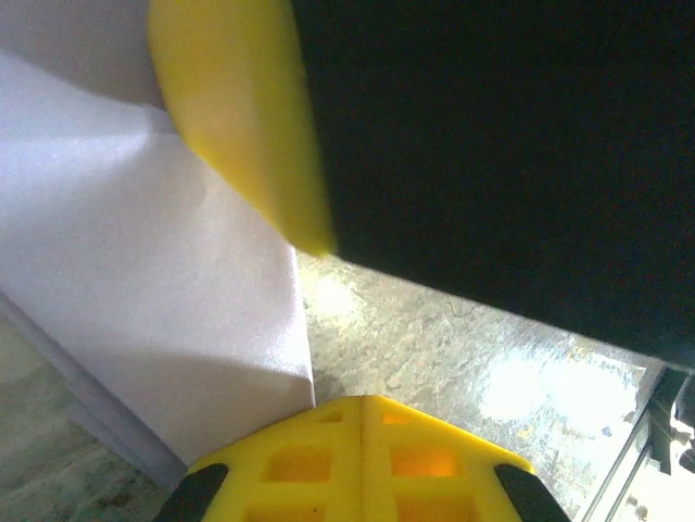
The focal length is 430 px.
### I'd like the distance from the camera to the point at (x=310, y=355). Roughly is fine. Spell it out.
Three inches

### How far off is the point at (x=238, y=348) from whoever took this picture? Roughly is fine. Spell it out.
Three inches

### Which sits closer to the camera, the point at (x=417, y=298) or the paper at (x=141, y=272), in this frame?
The paper at (x=141, y=272)

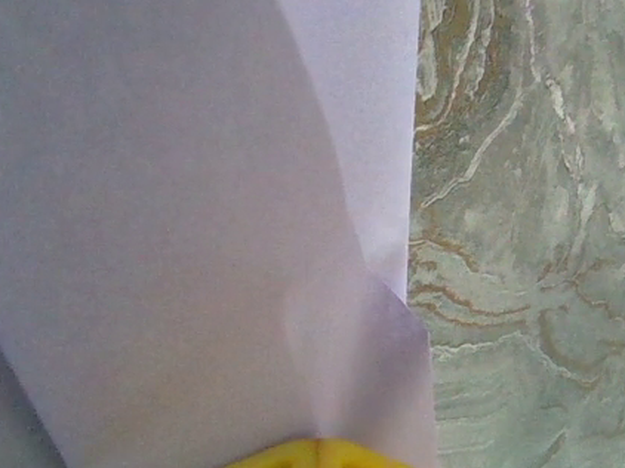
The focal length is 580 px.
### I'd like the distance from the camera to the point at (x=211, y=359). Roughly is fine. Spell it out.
Three inches

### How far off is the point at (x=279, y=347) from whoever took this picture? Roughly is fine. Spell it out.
Three inches

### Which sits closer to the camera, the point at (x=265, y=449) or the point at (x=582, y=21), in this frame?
The point at (x=265, y=449)

